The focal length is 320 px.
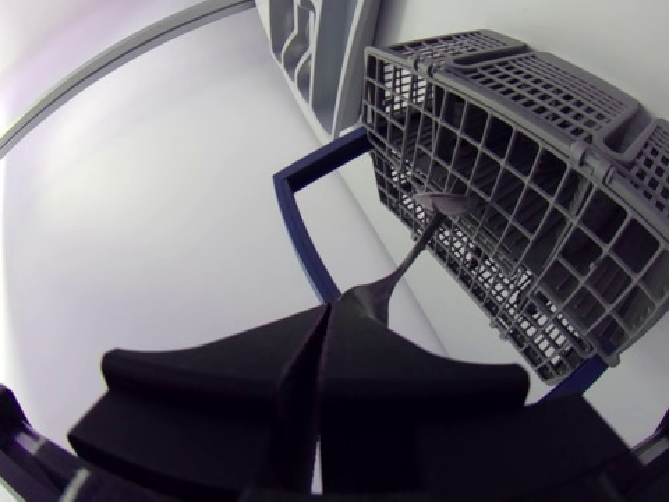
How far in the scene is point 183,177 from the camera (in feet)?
2.529

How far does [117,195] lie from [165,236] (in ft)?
0.734

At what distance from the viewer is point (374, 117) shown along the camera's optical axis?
19.8 centimetres

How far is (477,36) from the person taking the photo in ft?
0.578

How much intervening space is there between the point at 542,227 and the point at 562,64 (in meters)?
0.128

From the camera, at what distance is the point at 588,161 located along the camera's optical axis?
84 millimetres

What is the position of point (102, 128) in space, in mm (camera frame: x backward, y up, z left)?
(-795, 391, 790)

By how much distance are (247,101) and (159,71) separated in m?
0.404

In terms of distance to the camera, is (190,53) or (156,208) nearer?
(156,208)

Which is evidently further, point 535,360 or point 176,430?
point 535,360

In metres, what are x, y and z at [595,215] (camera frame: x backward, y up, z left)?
(-0.096, 0.012, -0.107)

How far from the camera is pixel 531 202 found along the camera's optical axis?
0.430 ft

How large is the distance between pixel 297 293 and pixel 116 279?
49.3 centimetres

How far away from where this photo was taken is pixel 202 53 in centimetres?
88.1

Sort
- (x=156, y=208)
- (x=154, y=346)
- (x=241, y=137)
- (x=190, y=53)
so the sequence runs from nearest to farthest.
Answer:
(x=154, y=346), (x=156, y=208), (x=241, y=137), (x=190, y=53)

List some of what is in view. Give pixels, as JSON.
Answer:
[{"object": "utensil", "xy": [418, 251]}]

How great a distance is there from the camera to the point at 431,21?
0.791 ft

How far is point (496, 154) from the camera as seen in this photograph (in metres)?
0.135
